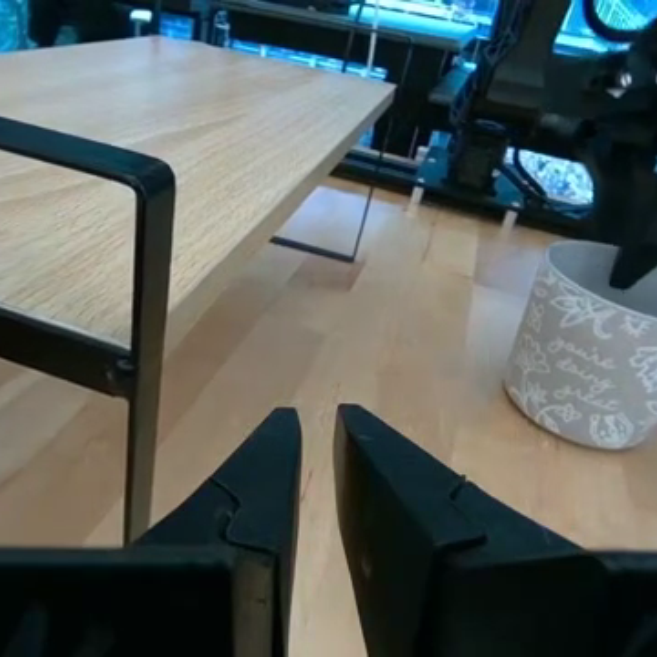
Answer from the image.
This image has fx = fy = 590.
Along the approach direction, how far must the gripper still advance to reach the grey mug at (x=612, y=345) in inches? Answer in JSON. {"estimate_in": 8.0}
